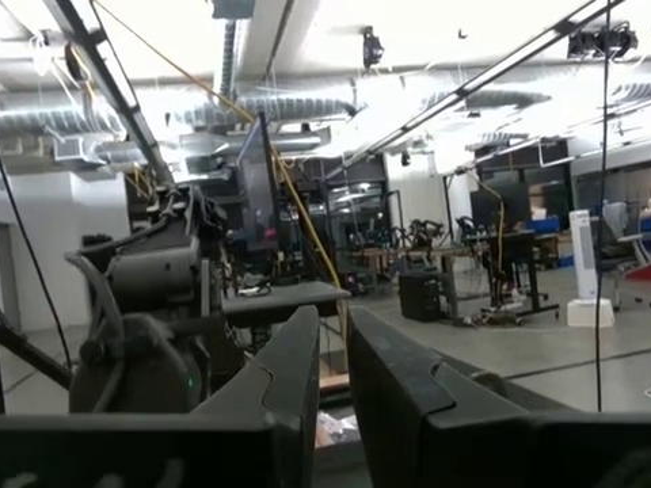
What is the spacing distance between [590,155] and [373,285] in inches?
121.06

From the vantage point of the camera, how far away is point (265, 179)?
126.8cm

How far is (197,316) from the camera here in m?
0.31

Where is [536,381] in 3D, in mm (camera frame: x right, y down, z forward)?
(1314, 863, 2825)

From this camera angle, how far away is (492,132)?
559.0cm

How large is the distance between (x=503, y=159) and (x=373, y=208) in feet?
5.62

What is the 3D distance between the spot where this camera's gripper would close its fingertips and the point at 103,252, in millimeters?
282

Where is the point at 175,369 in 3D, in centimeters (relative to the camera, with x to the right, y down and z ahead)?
(-8.7, 7.3, 24.8)

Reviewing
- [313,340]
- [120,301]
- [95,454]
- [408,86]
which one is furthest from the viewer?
[408,86]

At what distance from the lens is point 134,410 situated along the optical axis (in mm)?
233

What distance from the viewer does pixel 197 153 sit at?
4939mm

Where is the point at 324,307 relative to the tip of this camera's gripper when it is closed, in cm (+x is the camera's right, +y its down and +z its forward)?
(-0.7, 16.1, 114.5)

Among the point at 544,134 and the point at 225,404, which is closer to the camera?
the point at 225,404

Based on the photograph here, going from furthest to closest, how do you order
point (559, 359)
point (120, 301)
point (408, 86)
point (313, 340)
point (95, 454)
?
point (408, 86)
point (559, 359)
point (120, 301)
point (313, 340)
point (95, 454)

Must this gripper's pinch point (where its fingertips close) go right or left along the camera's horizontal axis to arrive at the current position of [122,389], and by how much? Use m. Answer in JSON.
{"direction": "left", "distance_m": 0.116}

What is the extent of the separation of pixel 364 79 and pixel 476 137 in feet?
6.29

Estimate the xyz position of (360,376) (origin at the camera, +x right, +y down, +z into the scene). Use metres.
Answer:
(0.007, 0.027, 0.092)

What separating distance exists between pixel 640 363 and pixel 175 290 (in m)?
3.53

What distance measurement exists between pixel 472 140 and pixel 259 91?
284.5cm

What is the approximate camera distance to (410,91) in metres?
4.58

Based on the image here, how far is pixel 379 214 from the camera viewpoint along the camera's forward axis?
5.55 meters

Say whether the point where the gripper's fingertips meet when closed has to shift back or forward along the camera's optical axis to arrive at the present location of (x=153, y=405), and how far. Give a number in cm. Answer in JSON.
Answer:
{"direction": "forward", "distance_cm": 12.7}

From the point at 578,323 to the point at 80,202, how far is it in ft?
17.22

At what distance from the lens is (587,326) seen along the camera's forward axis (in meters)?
3.86

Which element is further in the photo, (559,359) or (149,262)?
(559,359)

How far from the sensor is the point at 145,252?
0.33 metres

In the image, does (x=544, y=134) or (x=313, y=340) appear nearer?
(x=313, y=340)
